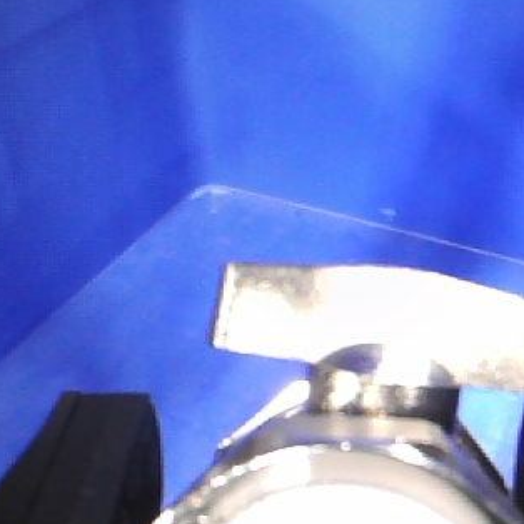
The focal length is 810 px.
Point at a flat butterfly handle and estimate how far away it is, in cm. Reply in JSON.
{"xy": [391, 327], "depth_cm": 10.9}
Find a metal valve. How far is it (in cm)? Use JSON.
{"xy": [371, 436], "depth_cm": 9.7}
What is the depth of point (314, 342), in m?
0.109
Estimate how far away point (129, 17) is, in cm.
38.3
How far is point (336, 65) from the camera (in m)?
0.395
